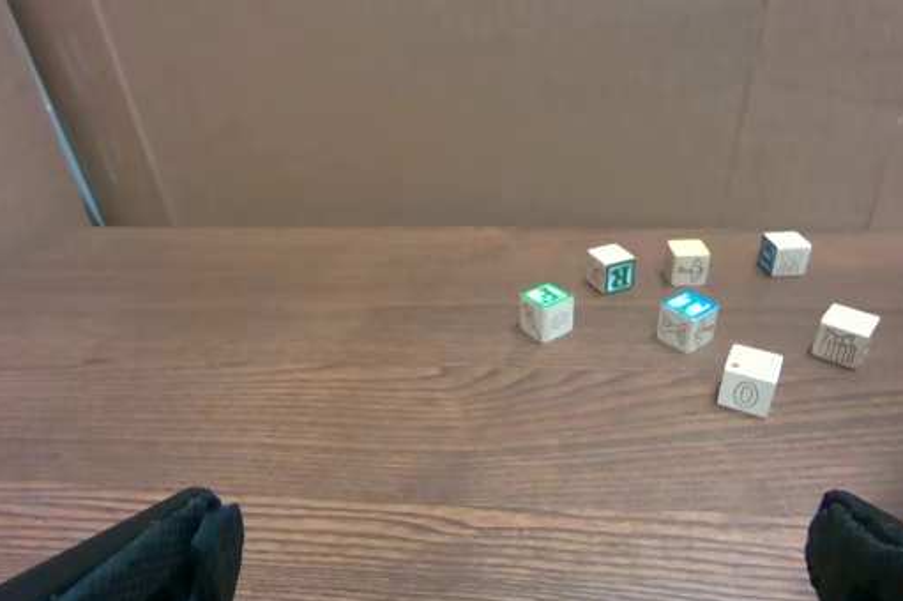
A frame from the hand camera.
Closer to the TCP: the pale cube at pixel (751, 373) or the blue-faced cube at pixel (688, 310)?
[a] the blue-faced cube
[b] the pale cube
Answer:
b
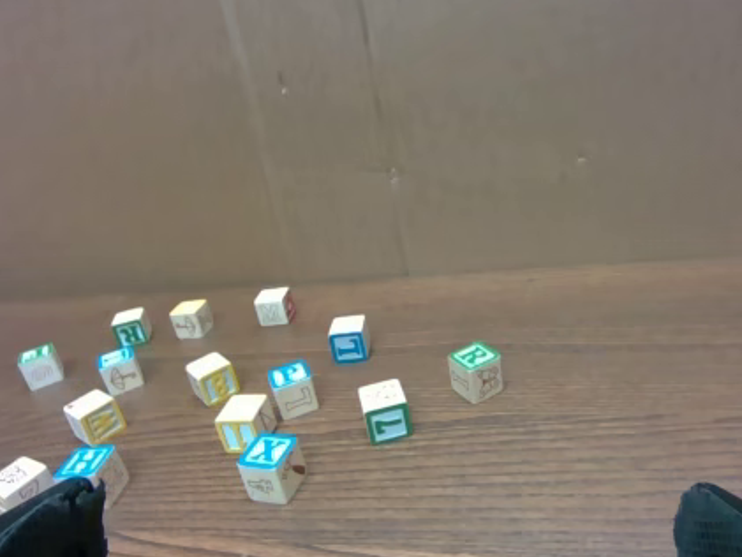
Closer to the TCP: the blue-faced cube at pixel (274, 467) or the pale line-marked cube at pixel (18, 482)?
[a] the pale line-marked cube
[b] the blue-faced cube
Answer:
b
